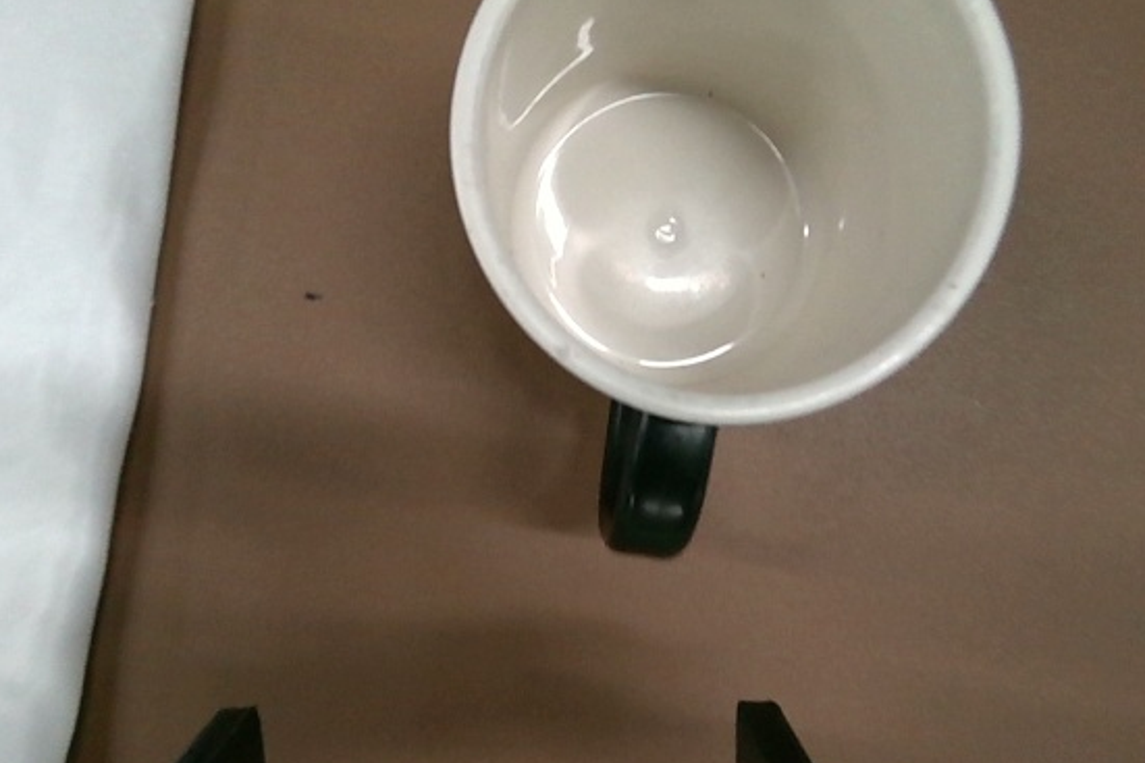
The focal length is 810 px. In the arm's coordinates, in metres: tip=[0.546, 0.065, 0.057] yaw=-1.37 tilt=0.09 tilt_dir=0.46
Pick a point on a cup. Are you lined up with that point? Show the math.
Cup: pixel (736, 138)
Going straight down, the gripper lands at: (520, 627)
Error right in the picture ≈ 0.060 m
Error up in the picture ≈ 0.134 m
Picture right, in the arm's axes = (cos(yaw), sin(yaw)) = (cos(-1.37), sin(-1.37)) = (0.199, -0.980)
Picture up, in the arm's axes = (-sin(yaw), cos(yaw)) = (0.980, 0.199)
Move = error right * picture right + error up * picture up = 0.060 * (0.199, -0.980) + 0.134 * (0.980, 0.199) = (0.143, -0.032) m
Target = tip + move = (0.546, 0.065) + (0.143, -0.032) = (0.689, 0.033) m
Length of the move = sqrt(0.143^2 + (-0.032)^2) = 0.147 m
Lined up (within 0.02 m)? 0.147 >= 0.02, so no
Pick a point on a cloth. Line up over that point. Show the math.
Cloth: pixel (34, 38)
Going straight down, the gripper lands at: (520, 627)
Error right in the picture ≈ -0.134 m
Error up in the picture ≈ 0.169 m
Picture right, in the arm's axes = (cos(yaw), sin(yaw)) = (cos(-1.37), sin(-1.37)) = (0.199, -0.980)
Picture up, in the arm's axes = (-sin(yaw), cos(yaw)) = (0.980, 0.199)
Move = error right * picture right + error up * picture up = -0.134 * (0.199, -0.980) + 0.169 * (0.980, 0.199) = (0.139, 0.165) m
Target = tip + move = (0.546, 0.065) + (0.139, 0.165) = (0.685, 0.230) m
Length of the move = sqrt(0.139^2 + 0.165^2) = 0.216 m
Lined up to begin with (within 0.02 m)? 0.216 >= 0.02, so no
